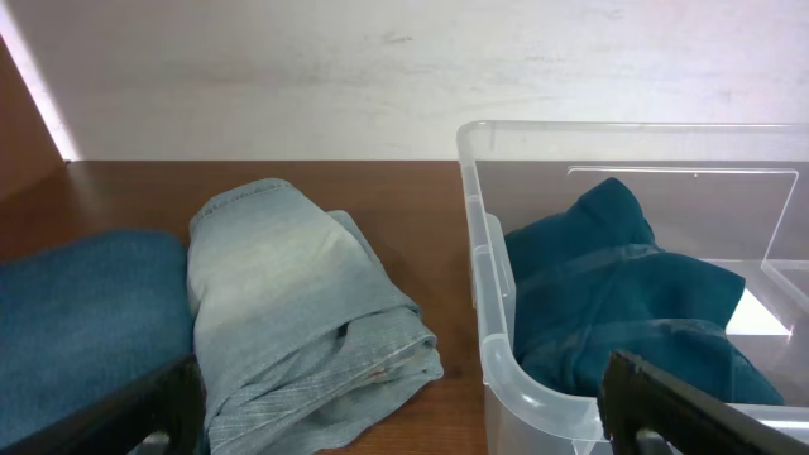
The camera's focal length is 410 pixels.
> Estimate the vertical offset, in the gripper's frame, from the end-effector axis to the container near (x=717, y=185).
Down by 5.1 cm
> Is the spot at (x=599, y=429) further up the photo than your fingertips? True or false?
False
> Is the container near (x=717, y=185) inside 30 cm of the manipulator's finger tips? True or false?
False
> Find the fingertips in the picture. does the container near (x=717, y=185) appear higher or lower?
Higher
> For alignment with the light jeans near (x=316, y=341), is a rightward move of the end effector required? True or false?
False
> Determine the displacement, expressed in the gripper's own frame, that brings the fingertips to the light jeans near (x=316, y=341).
Left by 5.6 cm / down by 10.7 cm / forward by 13.1 cm
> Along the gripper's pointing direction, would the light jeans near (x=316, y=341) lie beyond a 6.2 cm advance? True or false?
True
